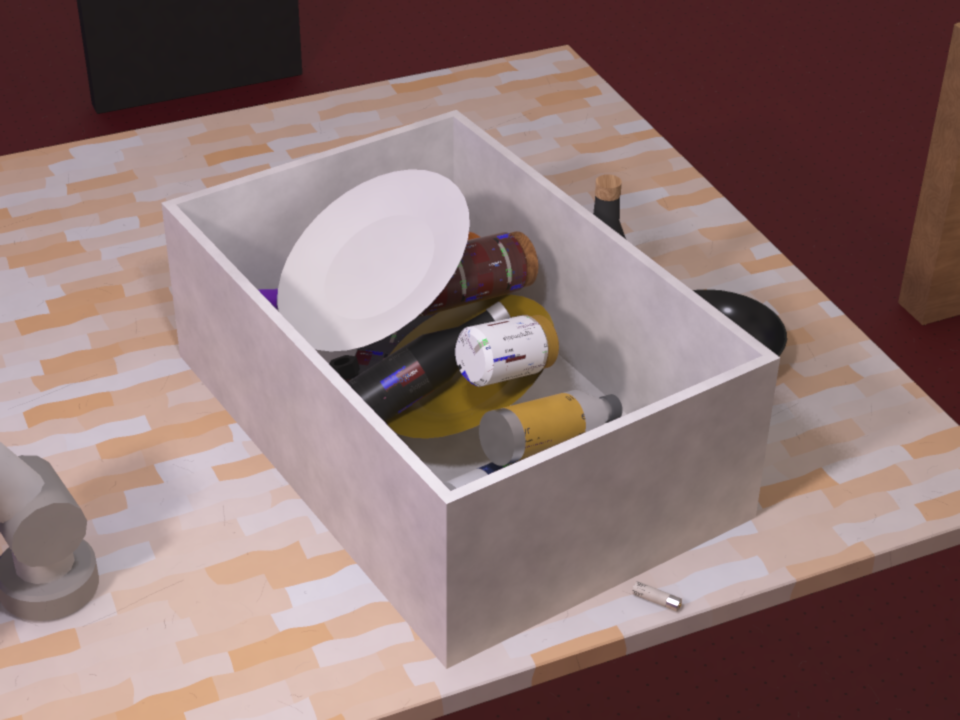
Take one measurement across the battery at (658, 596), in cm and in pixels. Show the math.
Physical size ≈ 5.0 cm
Edges: (634, 587), (680, 605)
Size in pixels = √((680 − 634)² + (605 − 587)²) = 49 px
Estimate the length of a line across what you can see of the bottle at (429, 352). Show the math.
Physical size ≈ 5.9 cm
Edges: (419, 336), (448, 380)
Size in pixels = √((448 − 419)² + (380 − 336)²) = 53 px
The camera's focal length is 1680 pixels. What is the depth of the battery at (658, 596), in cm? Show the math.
Distance from the camera = focal length × physical size / size in pixels = 1680 × 5.0 / 49 = 171.4 cm
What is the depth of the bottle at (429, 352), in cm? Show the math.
Distance from the camera = focal length × physical size / size in pixels = 1680 × 5.9 / 53 = 187.0 cm
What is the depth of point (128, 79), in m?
3.76
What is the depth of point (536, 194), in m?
1.97
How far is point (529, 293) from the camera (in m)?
2.06
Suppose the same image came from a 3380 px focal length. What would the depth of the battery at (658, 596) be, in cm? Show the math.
Distance from the camera = focal length × physical size / size in pixels = 3380 × 5.0 / 49 = 344.9 cm
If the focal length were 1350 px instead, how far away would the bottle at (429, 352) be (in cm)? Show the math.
Distance from the camera = focal length × physical size / size in pixels = 1350 × 5.9 / 53 = 150.3 cm
